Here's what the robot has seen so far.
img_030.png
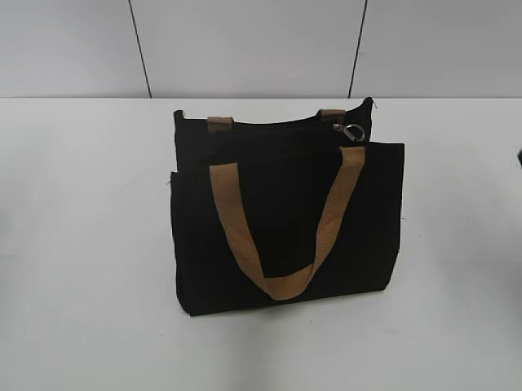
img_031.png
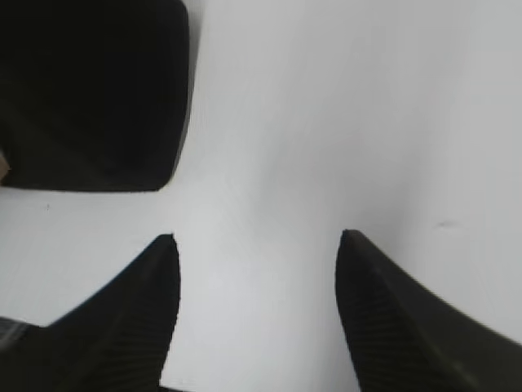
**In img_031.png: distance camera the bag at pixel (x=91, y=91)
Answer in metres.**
0.212 m

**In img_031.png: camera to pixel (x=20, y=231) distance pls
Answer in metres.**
0.335 m

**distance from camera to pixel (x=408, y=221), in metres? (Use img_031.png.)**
0.327 m

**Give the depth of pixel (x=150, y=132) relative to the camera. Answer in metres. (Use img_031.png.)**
0.280 m

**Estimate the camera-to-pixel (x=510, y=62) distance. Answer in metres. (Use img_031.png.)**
0.328 m

